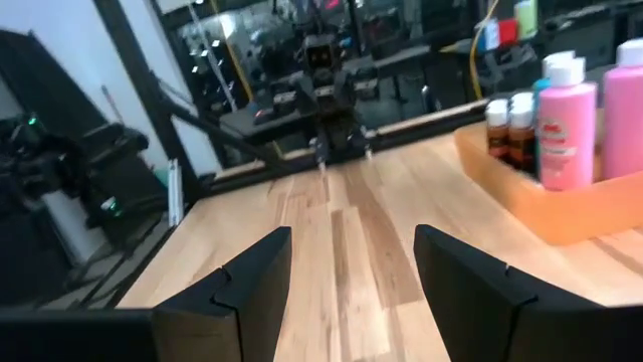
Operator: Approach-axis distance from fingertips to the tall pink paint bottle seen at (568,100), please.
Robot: Around 24.7 cm.
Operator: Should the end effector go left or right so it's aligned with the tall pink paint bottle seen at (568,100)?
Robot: Right.
